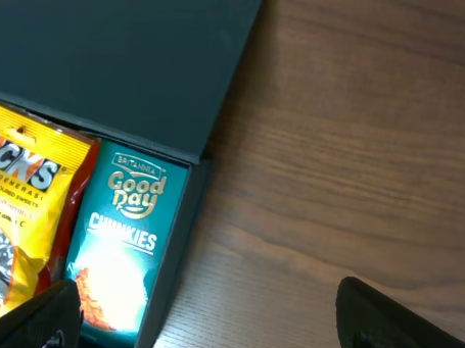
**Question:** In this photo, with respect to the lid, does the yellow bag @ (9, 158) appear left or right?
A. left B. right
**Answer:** A

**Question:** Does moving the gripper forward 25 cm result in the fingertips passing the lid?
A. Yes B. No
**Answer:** A

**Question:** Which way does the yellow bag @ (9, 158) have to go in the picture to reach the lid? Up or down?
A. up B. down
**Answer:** A

